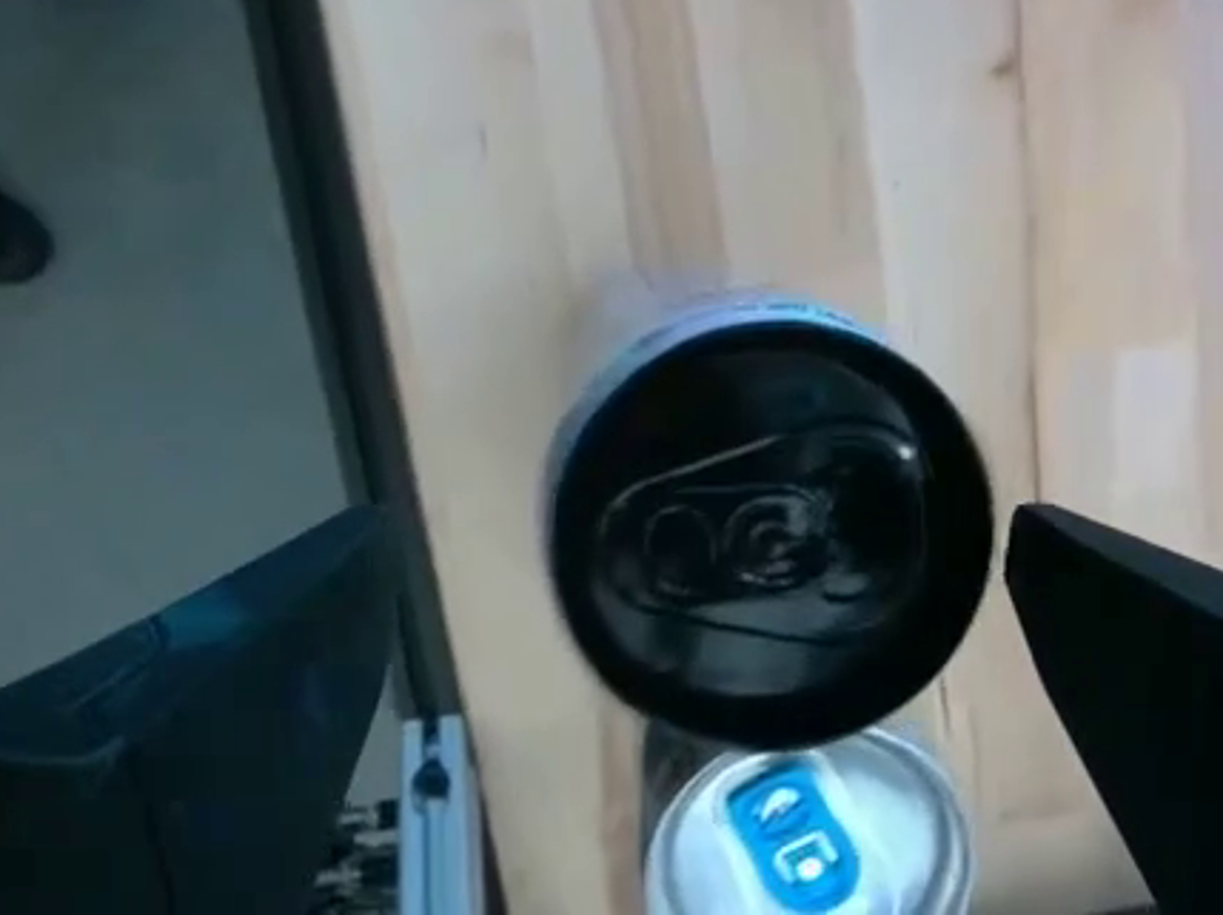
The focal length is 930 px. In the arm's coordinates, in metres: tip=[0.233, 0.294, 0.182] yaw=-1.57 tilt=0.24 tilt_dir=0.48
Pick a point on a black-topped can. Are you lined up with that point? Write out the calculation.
Black-topped can: pixel (773, 531)
Going straight down, the gripper lands at: (730, 546)
Offset right in the picture ≈ 0.005 m
Offset up in the picture ≈ 0.002 m
Picture right, in the arm's axes = (cos(yaw), sin(yaw)) = (cos(-1.57), sin(-1.57)) = (0.001, -1.000)
Picture up, in the arm's axes = (-sin(yaw), cos(yaw)) = (1.000, 0.001)
Move = offset right * picture right + offset up * picture up = 0.005 * (0.001, -1.000) + 0.002 * (1.000, 0.001) = (0.002, -0.005) m
New position = tip + move = (0.233, 0.294) + (0.002, -0.005) = (0.235, 0.289) m
Length of the move = sqrt(0.002^2 + (-0.005)^2) = 0.005 m
Lined up (within 0.02 m)? 0.005 < 0.02, so yes
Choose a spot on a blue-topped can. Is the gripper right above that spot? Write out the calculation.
Blue-topped can: pixel (802, 845)
Going straight down, the gripper lands at: (730, 546)
Offset right in the picture ≈ 0.012 m
Offset up in the picture ≈ -0.054 m
Picture right, in the arm's axes = (cos(yaw), sin(yaw)) = (cos(-1.57), sin(-1.57)) = (0.001, -1.000)
Picture up, in the arm's axes = (-sin(yaw), cos(yaw)) = (1.000, 0.001)
Move = offset right * picture right + offset up * picture up = 0.012 * (0.001, -1.000) + (-0.054) * (1.000, 0.001) = (-0.054, -0.012) m
New position = tip + move = (0.233, 0.294) + (-0.054, -0.012) = (0.179, 0.282) m
Length of the move = sqrt((-0.054)^2 + (-0.012)^2) = 0.055 m
Lined up (within 0.02 m)? 0.055 >= 0.02, so no
